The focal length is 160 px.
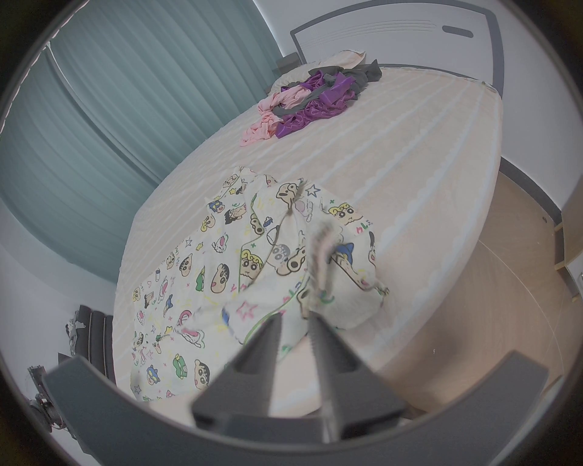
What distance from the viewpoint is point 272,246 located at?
23.5 centimetres

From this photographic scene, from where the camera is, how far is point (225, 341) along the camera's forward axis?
171 mm

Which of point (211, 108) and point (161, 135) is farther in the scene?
point (211, 108)

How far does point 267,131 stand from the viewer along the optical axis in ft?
1.460

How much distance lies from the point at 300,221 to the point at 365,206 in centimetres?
9.7

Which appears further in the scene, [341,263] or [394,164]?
[394,164]

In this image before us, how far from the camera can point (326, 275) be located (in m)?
0.156

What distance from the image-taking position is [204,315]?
0.204 metres

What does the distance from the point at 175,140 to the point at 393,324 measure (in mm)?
1760

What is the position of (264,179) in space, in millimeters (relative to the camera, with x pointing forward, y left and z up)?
(290, 51, 103)

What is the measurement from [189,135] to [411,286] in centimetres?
173.4

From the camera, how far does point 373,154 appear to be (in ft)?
0.834

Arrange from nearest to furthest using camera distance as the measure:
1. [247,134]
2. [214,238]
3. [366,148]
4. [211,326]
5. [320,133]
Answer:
[211,326] < [366,148] < [214,238] < [320,133] < [247,134]

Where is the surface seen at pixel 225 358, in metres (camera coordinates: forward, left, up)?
(0.160, 0.085, -0.160)

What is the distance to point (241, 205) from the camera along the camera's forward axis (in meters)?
0.325

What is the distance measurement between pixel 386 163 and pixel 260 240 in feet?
0.815

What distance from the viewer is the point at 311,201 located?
25.2cm

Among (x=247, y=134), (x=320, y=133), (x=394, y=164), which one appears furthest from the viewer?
(x=247, y=134)

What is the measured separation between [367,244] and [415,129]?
0.314 metres

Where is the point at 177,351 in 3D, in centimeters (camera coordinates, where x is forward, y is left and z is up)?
(19.1, 19.4, -20.0)

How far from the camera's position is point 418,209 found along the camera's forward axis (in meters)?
0.173

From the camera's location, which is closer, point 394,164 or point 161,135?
point 394,164

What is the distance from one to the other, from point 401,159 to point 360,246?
194mm
